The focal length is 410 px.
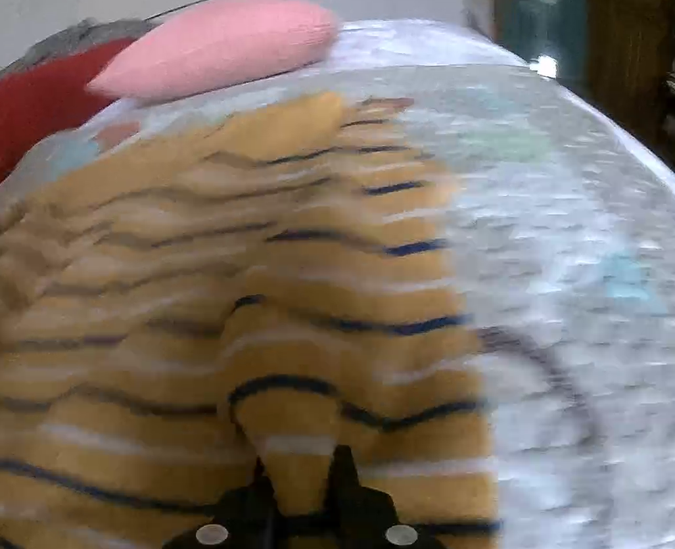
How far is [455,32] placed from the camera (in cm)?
90.0

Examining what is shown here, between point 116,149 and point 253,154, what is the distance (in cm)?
29.8

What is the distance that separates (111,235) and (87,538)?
0.676 ft

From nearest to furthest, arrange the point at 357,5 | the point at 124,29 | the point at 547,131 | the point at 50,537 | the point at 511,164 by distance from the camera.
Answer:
the point at 50,537
the point at 511,164
the point at 547,131
the point at 124,29
the point at 357,5

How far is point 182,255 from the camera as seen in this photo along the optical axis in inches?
9.01

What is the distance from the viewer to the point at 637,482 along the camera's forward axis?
0.11 m

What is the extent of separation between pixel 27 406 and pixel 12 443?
0.02 metres

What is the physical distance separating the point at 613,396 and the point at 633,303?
0.216 feet

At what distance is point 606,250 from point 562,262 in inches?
1.53

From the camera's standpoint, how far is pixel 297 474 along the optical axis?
10.1 centimetres

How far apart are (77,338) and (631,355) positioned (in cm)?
28.1

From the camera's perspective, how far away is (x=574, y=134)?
0.33m

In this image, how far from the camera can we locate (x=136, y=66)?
560 millimetres

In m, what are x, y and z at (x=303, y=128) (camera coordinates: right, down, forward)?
(-0.026, -0.124, 0.326)

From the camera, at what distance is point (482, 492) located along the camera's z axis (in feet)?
0.36

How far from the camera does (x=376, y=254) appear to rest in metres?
0.19

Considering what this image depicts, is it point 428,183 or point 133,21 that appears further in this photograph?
point 133,21

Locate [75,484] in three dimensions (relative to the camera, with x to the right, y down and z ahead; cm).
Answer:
(-10.9, 8.3, 12.5)

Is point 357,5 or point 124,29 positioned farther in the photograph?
point 357,5

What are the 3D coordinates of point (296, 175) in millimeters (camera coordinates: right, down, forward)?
(-27, -70, 279)

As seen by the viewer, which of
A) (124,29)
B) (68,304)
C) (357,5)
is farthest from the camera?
(357,5)

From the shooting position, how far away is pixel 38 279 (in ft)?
0.78

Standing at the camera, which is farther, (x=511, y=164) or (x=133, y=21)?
(x=133, y=21)
